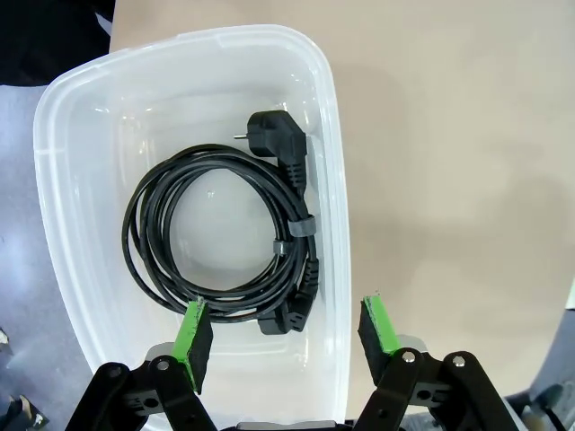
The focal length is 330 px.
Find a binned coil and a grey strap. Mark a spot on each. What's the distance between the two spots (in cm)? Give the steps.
Binned coil: at (144, 224), depth ≈ 27.6 cm
Grey strap: at (300, 225), depth ≈ 24.8 cm
Offset in the image plane ≈ 14.0 cm
Depth offset = 27.6 - 24.8 = 2.8 cm
Straight-line distance = √(offset in the image plane² + depth offset²) = √(14.0² + 2.8²) = 14.3 cm
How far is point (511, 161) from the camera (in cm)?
29.0
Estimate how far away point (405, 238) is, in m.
0.312
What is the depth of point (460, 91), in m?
0.274
